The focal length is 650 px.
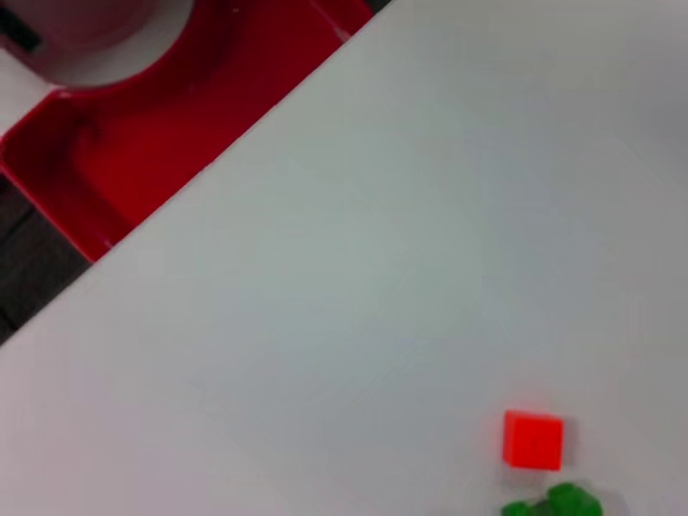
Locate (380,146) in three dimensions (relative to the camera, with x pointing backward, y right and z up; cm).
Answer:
(-21.4, 1.0, 3.8)

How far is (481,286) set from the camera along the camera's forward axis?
21.2 centimetres

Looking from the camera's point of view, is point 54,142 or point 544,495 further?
point 54,142

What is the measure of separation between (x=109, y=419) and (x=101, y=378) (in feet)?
0.043

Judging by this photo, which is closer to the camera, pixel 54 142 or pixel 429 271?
pixel 429 271

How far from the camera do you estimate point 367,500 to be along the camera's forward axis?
20.7 centimetres

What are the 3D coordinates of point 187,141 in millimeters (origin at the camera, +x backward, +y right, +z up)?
(-701, -175, 128)

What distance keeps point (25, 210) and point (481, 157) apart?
809 millimetres

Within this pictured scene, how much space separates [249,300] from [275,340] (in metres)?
0.015

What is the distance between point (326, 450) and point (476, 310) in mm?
66

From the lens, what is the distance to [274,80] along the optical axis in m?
0.711

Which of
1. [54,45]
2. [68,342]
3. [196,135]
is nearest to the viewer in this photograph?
[68,342]

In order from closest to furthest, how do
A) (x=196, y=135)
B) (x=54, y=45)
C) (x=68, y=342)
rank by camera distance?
(x=68, y=342) < (x=54, y=45) < (x=196, y=135)

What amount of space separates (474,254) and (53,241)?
786mm

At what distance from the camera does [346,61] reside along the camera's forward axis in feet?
0.707

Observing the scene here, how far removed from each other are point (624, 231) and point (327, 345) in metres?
0.104

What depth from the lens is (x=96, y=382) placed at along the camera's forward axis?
0.679 feet

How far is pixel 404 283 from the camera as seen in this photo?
21.2 centimetres

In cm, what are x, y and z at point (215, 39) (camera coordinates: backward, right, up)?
(-68.7, -14.2, 23.3)

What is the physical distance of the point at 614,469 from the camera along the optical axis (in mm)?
210

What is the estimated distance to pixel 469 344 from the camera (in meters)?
0.211

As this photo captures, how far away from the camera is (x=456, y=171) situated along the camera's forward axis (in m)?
0.214

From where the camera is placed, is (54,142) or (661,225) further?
(54,142)
